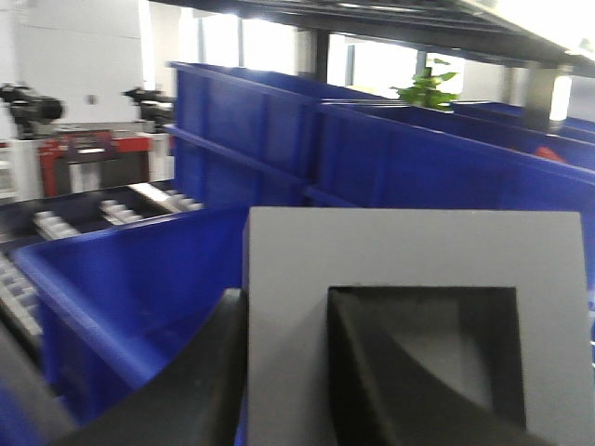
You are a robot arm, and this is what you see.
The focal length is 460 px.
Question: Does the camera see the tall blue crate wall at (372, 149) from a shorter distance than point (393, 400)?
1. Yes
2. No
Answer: 2

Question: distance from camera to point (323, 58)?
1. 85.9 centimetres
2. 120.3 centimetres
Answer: 2

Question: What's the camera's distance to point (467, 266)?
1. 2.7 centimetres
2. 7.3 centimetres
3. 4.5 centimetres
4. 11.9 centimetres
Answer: 4

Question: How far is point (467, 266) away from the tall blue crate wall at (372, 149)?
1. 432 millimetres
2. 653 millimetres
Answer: 2

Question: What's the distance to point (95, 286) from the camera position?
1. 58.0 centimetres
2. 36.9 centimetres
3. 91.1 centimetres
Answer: 1

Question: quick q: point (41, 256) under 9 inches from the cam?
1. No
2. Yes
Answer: 1

